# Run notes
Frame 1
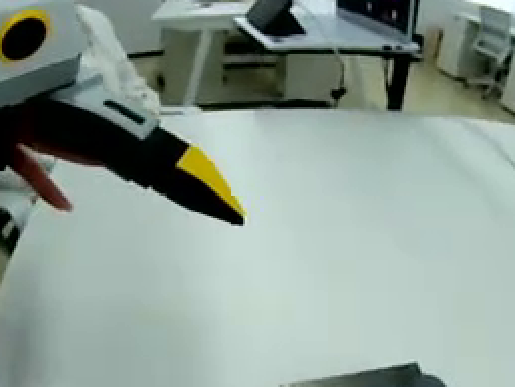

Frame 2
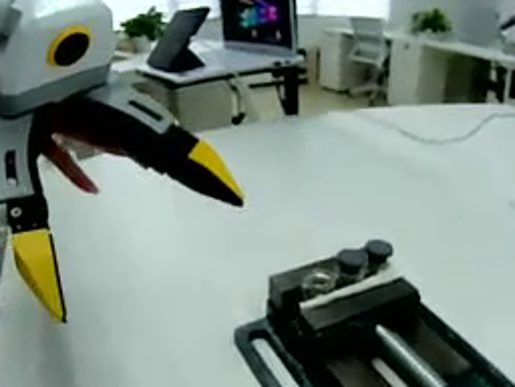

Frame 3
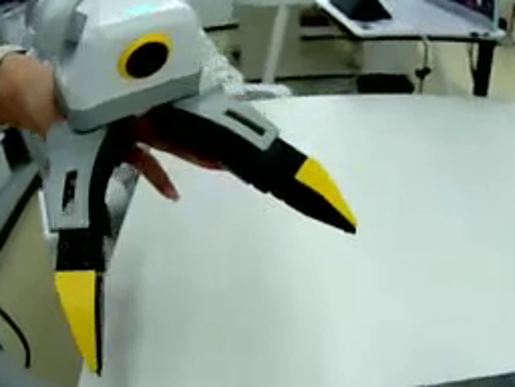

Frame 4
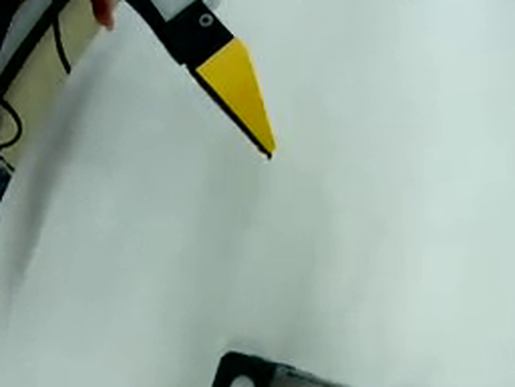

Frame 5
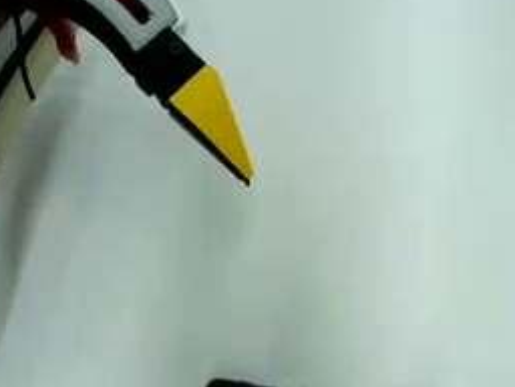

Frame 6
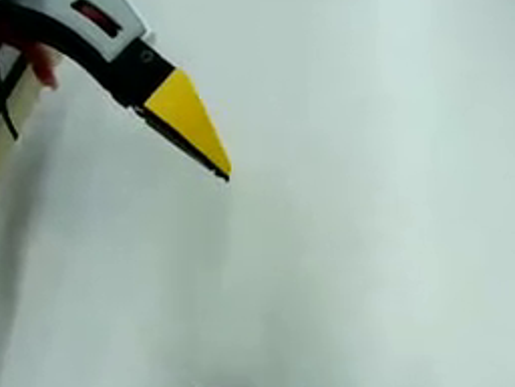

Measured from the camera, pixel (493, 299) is 18.4 cm away.
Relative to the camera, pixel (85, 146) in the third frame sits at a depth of 21.6 cm.
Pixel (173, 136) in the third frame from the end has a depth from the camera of 25.5 cm.
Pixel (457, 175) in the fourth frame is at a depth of 22.4 cm.
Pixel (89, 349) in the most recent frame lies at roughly 19.8 cm from the camera.
